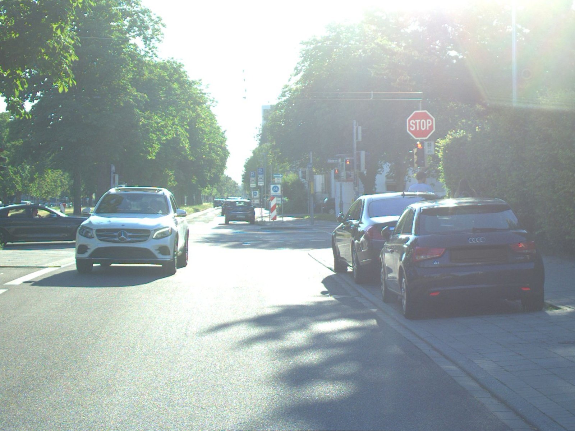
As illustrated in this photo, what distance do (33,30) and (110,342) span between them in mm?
16551

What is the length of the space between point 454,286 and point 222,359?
380 cm

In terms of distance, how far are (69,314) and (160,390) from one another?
629 cm

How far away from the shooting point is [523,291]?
1431 cm

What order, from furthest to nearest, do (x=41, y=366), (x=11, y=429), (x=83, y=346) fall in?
(x=83, y=346), (x=41, y=366), (x=11, y=429)

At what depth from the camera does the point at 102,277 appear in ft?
73.5

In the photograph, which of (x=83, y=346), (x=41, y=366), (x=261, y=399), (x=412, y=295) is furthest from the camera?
(x=412, y=295)

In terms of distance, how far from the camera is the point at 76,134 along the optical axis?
212ft

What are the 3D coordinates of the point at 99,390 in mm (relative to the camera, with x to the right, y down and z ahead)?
(-1466, 1357, 9587)

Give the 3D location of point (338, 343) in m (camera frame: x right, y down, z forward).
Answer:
(0.53, 1.31, 12.76)

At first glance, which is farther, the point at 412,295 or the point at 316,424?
the point at 412,295

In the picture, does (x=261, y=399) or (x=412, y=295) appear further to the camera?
(x=412, y=295)

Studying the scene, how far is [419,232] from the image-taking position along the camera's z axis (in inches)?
593

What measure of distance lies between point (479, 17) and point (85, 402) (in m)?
26.0

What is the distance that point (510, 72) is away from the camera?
32295 mm

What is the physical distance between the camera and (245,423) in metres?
8.35

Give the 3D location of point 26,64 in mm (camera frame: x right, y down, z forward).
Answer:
(-6547, -3762, 30928)

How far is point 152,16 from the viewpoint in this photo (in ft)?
253

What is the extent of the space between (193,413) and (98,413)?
74 centimetres

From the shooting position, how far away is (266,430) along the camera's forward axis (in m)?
8.10

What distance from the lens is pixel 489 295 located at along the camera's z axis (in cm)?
1425

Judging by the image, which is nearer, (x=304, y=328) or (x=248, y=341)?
(x=248, y=341)

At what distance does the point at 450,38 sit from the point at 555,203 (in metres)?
10.7
